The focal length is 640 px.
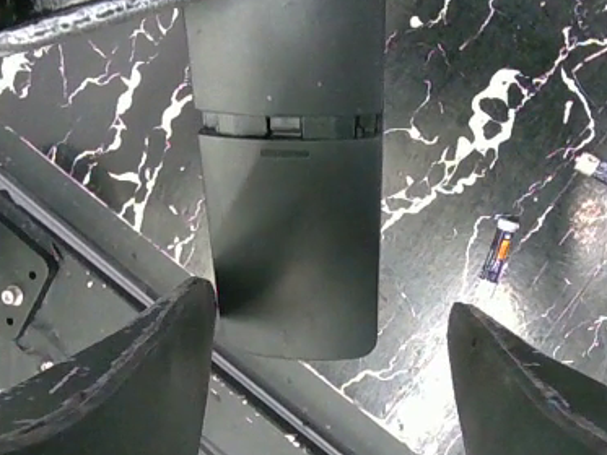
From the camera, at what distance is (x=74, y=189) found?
427mm

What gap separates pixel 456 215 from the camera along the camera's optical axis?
0.338m

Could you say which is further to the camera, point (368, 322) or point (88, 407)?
point (368, 322)

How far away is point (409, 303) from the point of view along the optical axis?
1.156 ft

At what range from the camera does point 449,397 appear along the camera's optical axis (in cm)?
35.0

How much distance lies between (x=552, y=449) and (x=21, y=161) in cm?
43.3

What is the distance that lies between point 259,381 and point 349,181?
28.9cm

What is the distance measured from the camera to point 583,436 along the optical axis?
0.071 m

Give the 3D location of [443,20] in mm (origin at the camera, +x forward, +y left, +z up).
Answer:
(329, -73, 108)

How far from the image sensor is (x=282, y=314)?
0.144 metres

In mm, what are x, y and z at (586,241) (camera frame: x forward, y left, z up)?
(316, -144, -7)

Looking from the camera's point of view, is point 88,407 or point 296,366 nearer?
point 88,407

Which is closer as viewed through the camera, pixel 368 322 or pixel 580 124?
pixel 368 322

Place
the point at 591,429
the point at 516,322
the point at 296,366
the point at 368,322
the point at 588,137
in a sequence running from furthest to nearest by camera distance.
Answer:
the point at 296,366 → the point at 516,322 → the point at 588,137 → the point at 368,322 → the point at 591,429

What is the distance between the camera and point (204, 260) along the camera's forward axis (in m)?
0.395

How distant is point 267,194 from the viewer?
0.132 m

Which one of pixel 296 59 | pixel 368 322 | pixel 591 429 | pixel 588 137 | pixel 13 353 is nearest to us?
pixel 591 429

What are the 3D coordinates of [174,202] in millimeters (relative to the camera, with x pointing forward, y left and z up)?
(398, 79, 15)

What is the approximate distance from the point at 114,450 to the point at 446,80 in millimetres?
287

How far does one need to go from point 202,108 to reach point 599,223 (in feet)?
0.823

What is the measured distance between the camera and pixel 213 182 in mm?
136

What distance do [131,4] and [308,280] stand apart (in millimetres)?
66

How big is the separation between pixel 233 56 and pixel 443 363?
26.8 cm
